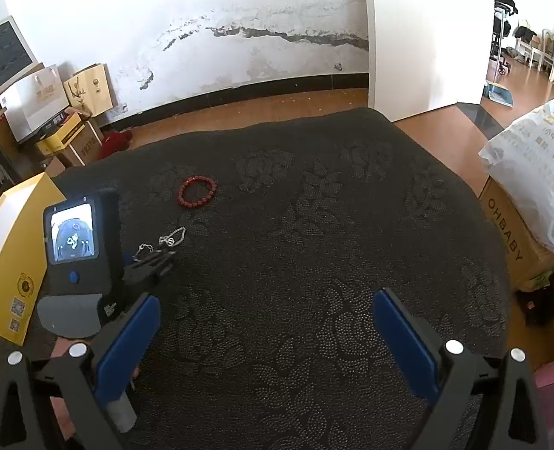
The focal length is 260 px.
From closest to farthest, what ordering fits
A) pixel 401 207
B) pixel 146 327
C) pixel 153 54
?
pixel 146 327 < pixel 401 207 < pixel 153 54

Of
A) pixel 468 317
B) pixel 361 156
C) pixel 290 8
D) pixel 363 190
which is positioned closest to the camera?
pixel 468 317

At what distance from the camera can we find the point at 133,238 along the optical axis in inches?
13.54

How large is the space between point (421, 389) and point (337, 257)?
220 mm

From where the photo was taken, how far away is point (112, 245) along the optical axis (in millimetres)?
178

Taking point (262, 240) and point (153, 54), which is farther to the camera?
point (153, 54)

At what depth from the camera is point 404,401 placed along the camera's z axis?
0.579 feet

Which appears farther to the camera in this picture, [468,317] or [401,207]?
[401,207]

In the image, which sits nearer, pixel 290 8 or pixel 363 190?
pixel 363 190

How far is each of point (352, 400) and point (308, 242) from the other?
181 millimetres

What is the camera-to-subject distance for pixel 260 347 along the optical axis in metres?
0.234

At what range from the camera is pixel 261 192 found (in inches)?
14.23

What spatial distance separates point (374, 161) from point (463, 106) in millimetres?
1566

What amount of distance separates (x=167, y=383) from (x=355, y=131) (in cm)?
46.4

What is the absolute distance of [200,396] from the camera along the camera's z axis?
207mm

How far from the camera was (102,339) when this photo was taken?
0.069 metres

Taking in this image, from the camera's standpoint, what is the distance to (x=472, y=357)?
0.060 meters

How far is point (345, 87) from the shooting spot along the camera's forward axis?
145.7 centimetres

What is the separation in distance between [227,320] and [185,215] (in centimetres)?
17.0

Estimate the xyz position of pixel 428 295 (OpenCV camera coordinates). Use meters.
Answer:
(0.161, 0.075, 0.235)

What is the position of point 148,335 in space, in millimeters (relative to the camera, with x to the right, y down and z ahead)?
(-54, 47, 93)

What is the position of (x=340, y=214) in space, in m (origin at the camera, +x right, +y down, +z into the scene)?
(0.079, -0.013, 0.318)

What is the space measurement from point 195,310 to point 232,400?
0.352 ft
